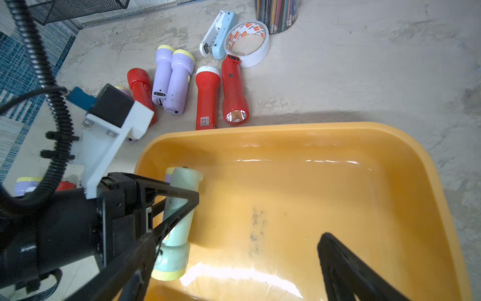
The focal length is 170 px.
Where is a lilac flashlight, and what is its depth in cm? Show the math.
Pixel: (183, 59)
Edges: (173, 113), (185, 50)
Size in the image = √((185 − 173)² + (113 − 50)²) = 64 px
True size ≈ 12.4 cm
Depth = focal length × true size / size in the image = 170 × 12.4 / 64 = 32.9 cm
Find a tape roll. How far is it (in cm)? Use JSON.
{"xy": [251, 27], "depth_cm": 35.4}
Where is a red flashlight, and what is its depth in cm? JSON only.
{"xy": [234, 104], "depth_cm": 28.3}
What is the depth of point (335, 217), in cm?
22.7
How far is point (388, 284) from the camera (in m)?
0.063
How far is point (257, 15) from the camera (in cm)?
34.0
